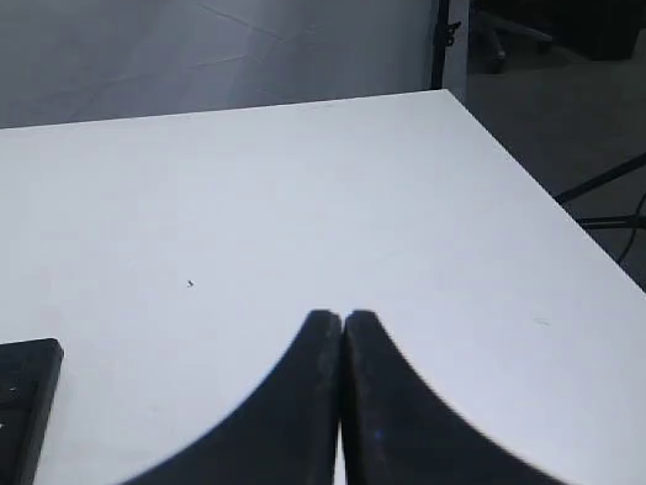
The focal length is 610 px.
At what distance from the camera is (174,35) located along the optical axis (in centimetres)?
103.5

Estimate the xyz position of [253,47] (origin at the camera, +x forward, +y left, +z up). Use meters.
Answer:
(1.071, 0.124, 0.346)

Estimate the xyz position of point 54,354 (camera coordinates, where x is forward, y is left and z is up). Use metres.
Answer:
(0.348, 0.149, -0.062)

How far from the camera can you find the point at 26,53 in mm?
998

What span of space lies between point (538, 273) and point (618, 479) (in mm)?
157

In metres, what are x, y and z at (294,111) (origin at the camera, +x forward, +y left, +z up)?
(0.656, 0.032, 0.142)

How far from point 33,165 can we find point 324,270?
31.2cm

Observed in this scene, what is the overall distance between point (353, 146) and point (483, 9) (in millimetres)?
3035

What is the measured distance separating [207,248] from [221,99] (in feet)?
2.342

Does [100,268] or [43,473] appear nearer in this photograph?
[43,473]

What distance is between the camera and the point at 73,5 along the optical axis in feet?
3.212

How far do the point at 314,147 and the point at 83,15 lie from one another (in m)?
0.621

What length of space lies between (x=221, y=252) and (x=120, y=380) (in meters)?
0.127

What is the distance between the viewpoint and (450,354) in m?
0.361

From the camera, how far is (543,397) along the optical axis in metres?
0.334

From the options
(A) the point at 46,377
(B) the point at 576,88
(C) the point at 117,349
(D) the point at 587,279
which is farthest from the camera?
(B) the point at 576,88

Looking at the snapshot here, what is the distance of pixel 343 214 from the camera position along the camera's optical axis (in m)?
0.488

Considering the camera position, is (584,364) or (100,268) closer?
(584,364)

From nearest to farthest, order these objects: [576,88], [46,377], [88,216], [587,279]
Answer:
[46,377]
[587,279]
[88,216]
[576,88]

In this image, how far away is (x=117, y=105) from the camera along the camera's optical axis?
1.077 meters

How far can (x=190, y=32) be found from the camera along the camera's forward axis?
3.405 feet

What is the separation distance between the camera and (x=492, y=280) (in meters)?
0.416

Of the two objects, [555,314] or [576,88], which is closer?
[555,314]
